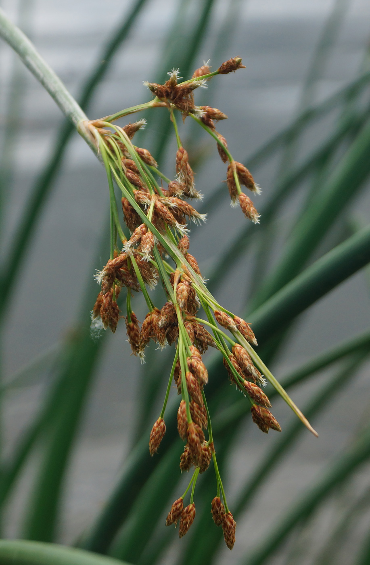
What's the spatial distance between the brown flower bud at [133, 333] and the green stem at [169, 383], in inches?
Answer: 0.8 inches
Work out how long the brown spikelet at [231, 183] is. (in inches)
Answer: 0.4 inches
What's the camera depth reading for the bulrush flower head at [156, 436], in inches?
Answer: 5.3 inches
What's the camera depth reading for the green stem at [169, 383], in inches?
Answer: 5.1 inches
